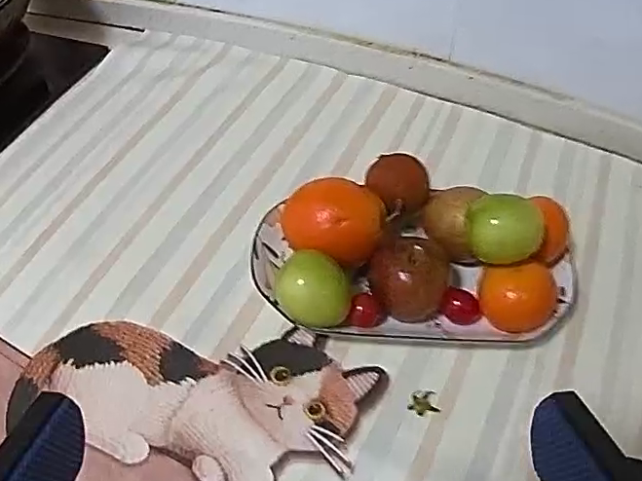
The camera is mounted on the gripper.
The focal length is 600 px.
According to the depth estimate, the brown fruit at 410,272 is 438 mm from the camera.
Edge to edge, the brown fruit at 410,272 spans 62 mm.
